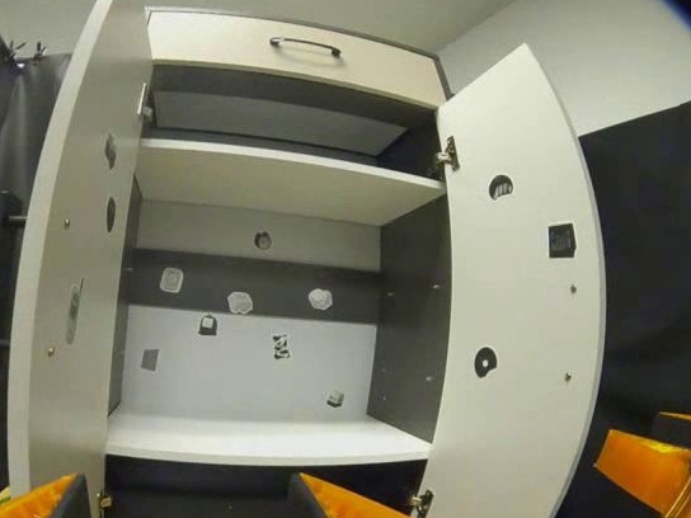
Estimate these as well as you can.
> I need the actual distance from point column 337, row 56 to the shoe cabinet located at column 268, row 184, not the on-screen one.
Around 273 millimeters.
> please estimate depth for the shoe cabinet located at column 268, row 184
Maybe 641 millimeters.
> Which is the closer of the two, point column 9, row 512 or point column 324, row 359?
Point column 9, row 512, by the look of it.
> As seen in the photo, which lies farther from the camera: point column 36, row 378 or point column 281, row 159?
Point column 281, row 159, it's more distant.
